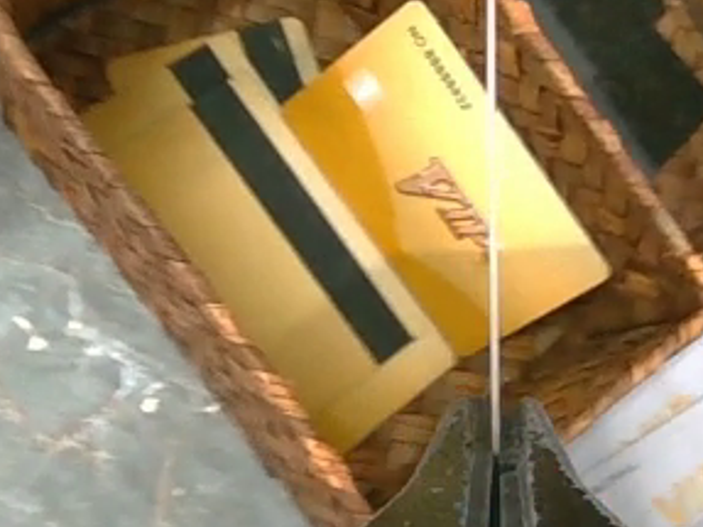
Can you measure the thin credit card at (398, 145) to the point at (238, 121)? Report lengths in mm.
43
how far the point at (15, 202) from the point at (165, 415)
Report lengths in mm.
65
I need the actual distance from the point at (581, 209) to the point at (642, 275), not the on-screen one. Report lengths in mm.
23
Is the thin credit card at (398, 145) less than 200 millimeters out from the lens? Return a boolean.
False
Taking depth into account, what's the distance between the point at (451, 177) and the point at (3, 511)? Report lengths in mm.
138
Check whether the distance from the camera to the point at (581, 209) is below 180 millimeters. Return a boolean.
False
